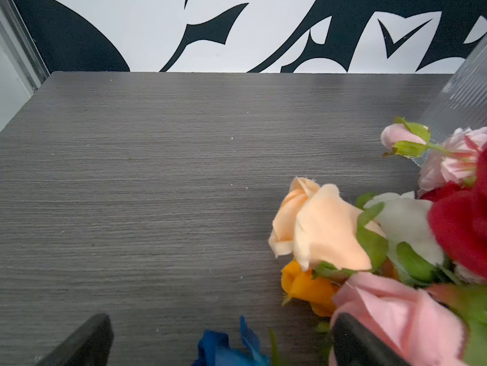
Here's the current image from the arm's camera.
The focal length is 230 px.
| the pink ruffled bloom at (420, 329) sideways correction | right 0.078 metres |
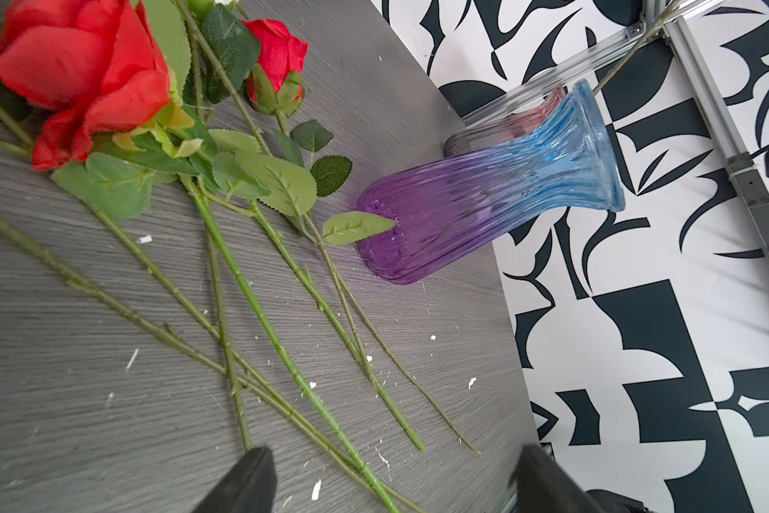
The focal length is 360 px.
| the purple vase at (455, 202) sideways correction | right 0.060 metres |
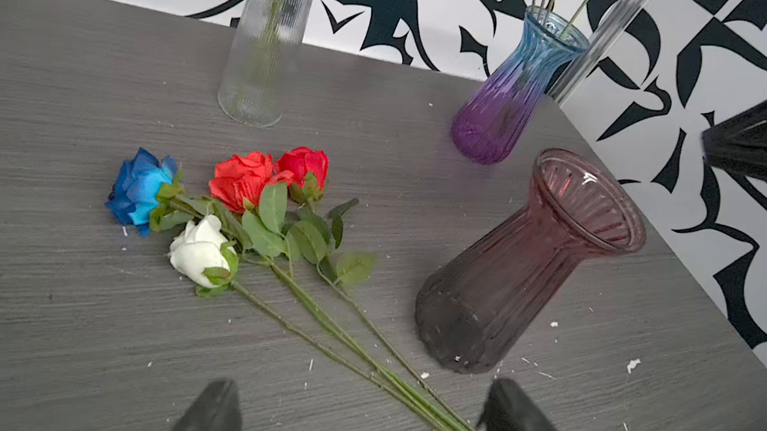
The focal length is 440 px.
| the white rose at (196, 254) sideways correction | left 0.136 metres |
